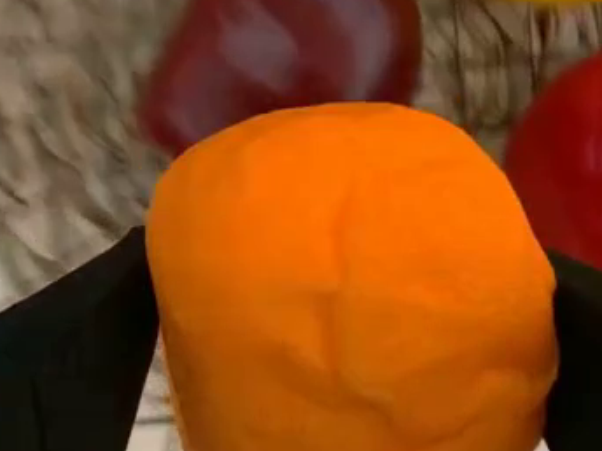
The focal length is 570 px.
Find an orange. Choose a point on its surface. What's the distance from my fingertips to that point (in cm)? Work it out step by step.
Where the fingertips would meet: pixel (333, 248), depth ≈ 10.9 cm
Orange: pixel (354, 277), depth ≈ 7.4 cm
Ahead = object depth - fingertip depth = 7.4 - 10.9 = -3.5 cm
Right of the fingertips ≈ -0.1 cm
Down from the fingertips ≈ -0.2 cm
Distance = √(ahead² + right² + down²) = √((-3.5)² + (-0.1)² + (-0.2)²) = 3.5 cm
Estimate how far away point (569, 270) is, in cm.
8.6
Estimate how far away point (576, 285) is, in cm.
8.1
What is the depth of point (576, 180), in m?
0.170
